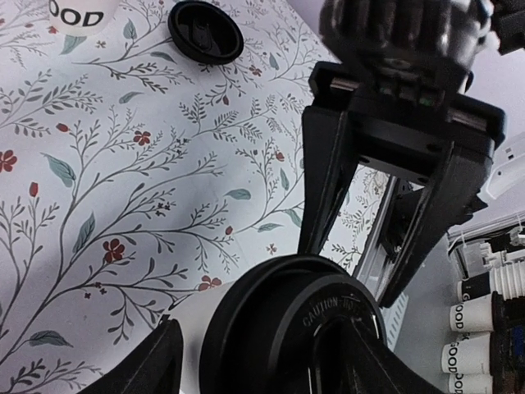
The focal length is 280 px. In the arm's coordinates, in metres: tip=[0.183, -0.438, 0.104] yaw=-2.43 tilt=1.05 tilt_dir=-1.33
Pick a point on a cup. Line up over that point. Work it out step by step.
Cup: at (79, 18)
Going straight down, the gripper lands at: (261, 334)
Offset right in the picture ~ -0.128 m
Offset up in the picture ~ 0.204 m
Picture right, in the arm's axes = (cos(yaw), sin(yaw)) = (cos(-2.43), sin(-2.43)) = (-0.757, -0.653)
Picture up, in the arm's axes = (-sin(yaw), cos(yaw)) = (0.653, -0.757)
Move = offset right * picture right + offset up * picture up = -0.128 * (-0.757, -0.653) + 0.204 * (0.653, -0.757) = (0.230, -0.071) m
Goal = tip + move = (0.183, -0.438) + (0.230, -0.071) = (0.413, -0.509) m
Distance to move = sqrt(0.230**2 + (-0.071)**2) = 0.241 m
Lined up already (within 0.02 m)? 0.241 >= 0.02, so no
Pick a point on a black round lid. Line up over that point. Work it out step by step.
Black round lid: at (205, 33)
Going straight down, the gripper lands at: (261, 334)
Offset right in the picture ~ -0.009 m
Offset up in the picture ~ 0.286 m
Picture right, in the arm's axes = (cos(yaw), sin(yaw)) = (cos(-2.43), sin(-2.43)) = (-0.757, -0.653)
Picture up, in the arm's axes = (-sin(yaw), cos(yaw)) = (0.653, -0.757)
Move = offset right * picture right + offset up * picture up = -0.009 * (-0.757, -0.653) + 0.286 * (0.653, -0.757) = (0.194, -0.211) m
Goal = tip + move = (0.183, -0.438) + (0.194, -0.211) = (0.377, -0.649) m
Distance to move = sqrt(0.194**2 + (-0.211)**2) = 0.287 m
Lined up already (within 0.02 m)? 0.287 >= 0.02, so no
